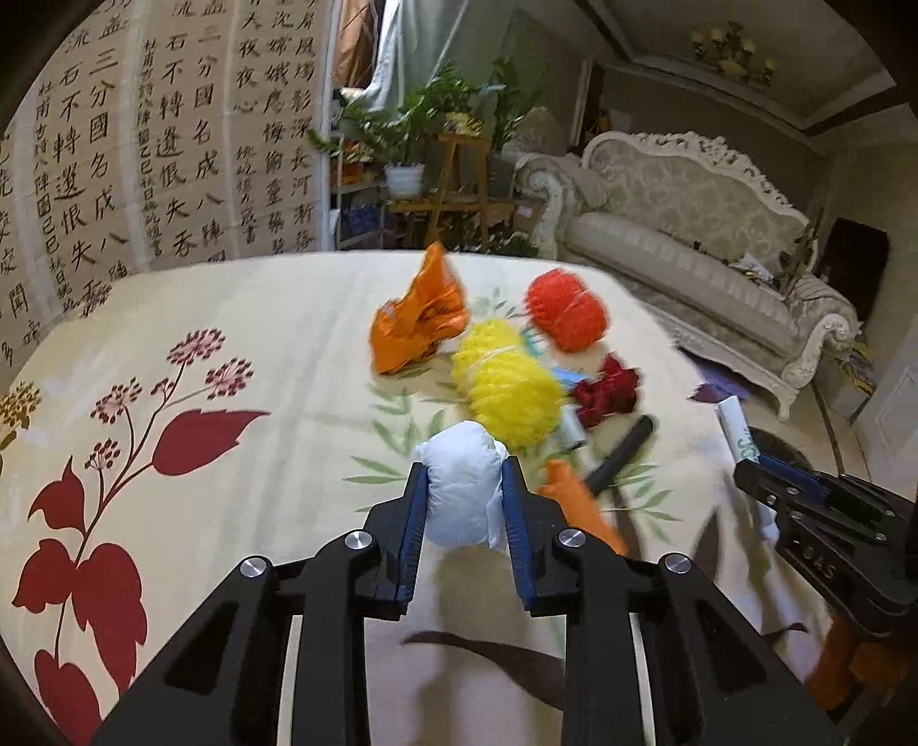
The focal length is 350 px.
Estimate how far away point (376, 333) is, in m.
0.220
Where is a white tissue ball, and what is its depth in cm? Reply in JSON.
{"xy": [463, 459], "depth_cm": 11.4}
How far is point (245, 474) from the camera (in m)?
0.158
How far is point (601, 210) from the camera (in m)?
1.706
